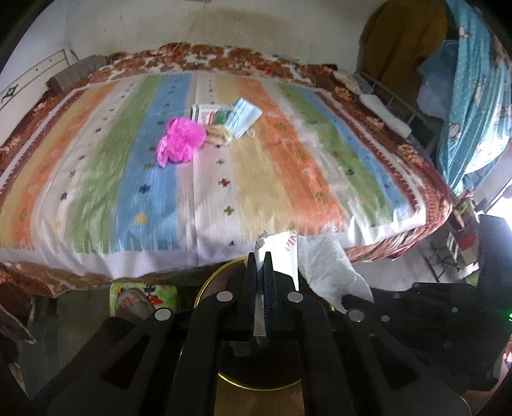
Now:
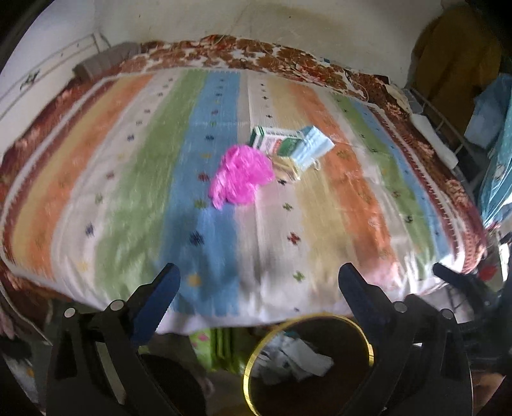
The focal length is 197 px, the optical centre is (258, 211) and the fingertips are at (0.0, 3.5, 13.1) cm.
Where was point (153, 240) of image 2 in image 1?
[112, 195]
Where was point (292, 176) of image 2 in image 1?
[224, 139]
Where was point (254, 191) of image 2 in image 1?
[190, 150]
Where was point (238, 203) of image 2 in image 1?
[178, 161]
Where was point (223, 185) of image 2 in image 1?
[165, 146]
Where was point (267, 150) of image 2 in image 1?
[204, 122]
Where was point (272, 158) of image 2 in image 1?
[207, 127]
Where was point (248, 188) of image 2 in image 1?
[184, 147]
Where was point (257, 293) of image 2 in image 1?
[192, 225]
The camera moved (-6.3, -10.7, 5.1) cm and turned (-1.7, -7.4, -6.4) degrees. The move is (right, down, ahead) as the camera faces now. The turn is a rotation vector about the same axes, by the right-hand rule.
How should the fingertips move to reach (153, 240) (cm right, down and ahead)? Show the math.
Match in image 1: (112, 195)
Lens distortion: too large to triangulate
Estimated depth ≈ 25.6 cm
Right of the camera ≈ -15.4 cm
Down from the camera ≈ 4.2 cm
Offset = (right, down, depth) − fingertips = (-15.4, 4.2, 25.6) − (0.0, 3.5, 13.1) = (-15.4, 0.7, 12.5) cm
Would the fingertips close on that exact spot? no
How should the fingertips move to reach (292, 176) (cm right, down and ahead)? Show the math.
Match in image 1: (224, 139)
Lens distortion: too large to triangulate
Estimated depth ≈ 34.4 cm
Right of the camera ≈ 6.0 cm
Down from the camera ≈ -6.4 cm
Offset = (right, down, depth) − fingertips = (6.0, -6.4, 34.4) − (0.0, 3.5, 13.1) = (6.0, -9.9, 21.3) cm
Would the fingertips close on that exact spot? no
